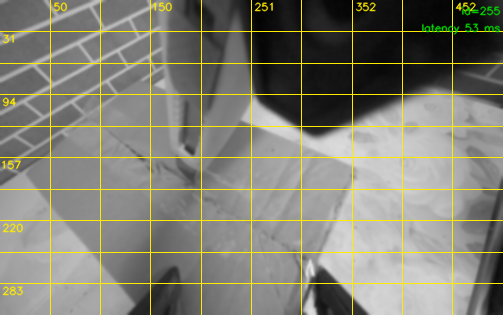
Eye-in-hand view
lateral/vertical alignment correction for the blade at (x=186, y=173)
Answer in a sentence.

To center the blade at (x=186, y=173) on the tool axis, the gripper moves 4.0 centimetres to the left and 3.0 centimetres up.

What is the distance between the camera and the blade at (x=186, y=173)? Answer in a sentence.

Seen from the camera, the blade at (x=186, y=173) lies at a depth of 12.6 centimetres.

